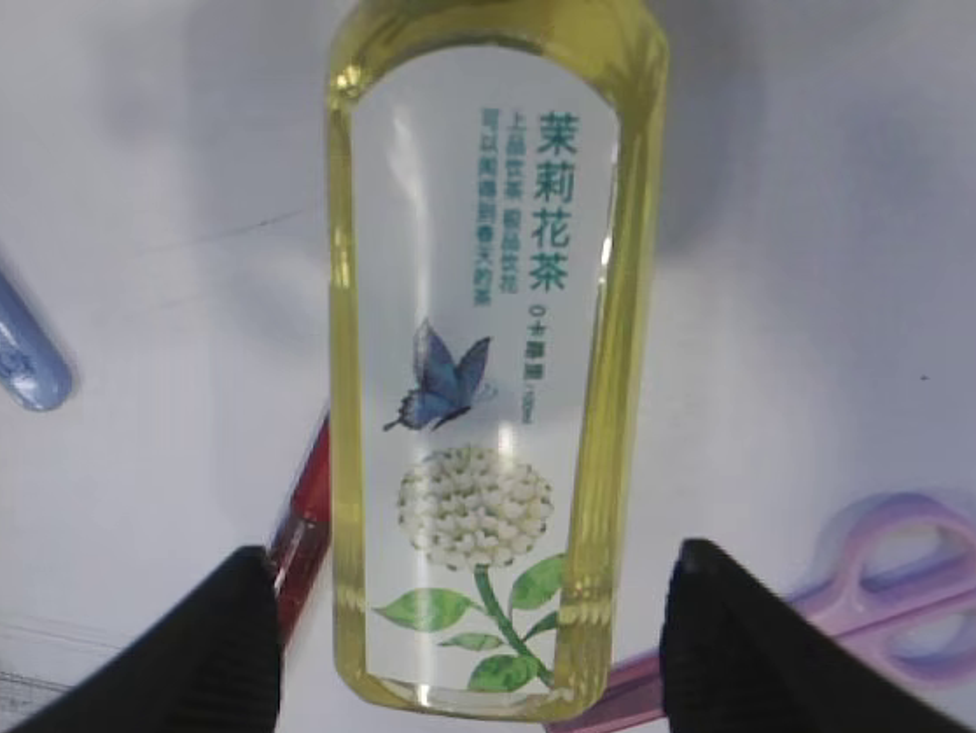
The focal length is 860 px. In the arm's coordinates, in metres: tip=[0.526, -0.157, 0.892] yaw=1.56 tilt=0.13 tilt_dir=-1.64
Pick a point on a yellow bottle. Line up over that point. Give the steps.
Yellow bottle: at (495, 123)
Going straight down, the gripper lands at: (487, 453)
Error right in the picture: about 0.000 m
Error up in the picture: about 0.055 m
Picture right, in the arm's axes = (cos(yaw), sin(yaw)) = (cos(1.56), sin(1.56)) = (0.011, 1.000)
Picture up, in the arm's axes = (-sin(yaw), cos(yaw)) = (-1.000, 0.011)
Move = error right * picture right + error up * picture up = 0.000 * (0.011, 1.000) + 0.055 * (-1.000, 0.011) = (-0.055, 0.001) m
New position = tip + move = (0.526, -0.157) + (-0.055, 0.001) = (0.471, -0.156) m
Length of the move = sqrt((-0.055)^2 + 0.001^2) = 0.055 m
Lined up before the move (within 0.02 m)? 0.055 >= 0.02, so no
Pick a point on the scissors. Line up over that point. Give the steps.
Scissors: at (868, 611)
Going straight down, the gripper lands at: (487, 453)
Error right in the picture: about 0.093 m
Error up in the picture: about -0.068 m
Picture right, in the arm's axes = (cos(yaw), sin(yaw)) = (cos(1.56), sin(1.56)) = (0.011, 1.000)
Picture up, in the arm's axes = (-sin(yaw), cos(yaw)) = (-1.000, 0.011)
Move = error right * picture right + error up * picture up = 0.093 * (0.011, 1.000) + (-0.068) * (-1.000, 0.011) = (0.069, 0.092) m
New position = tip + move = (0.526, -0.157) + (0.069, 0.092) = (0.595, -0.065) m
Length of the move = sqrt(0.069^2 + 0.092^2) = 0.115 m
Lined up before the move (within 0.02 m)? 0.115 >= 0.02, so no
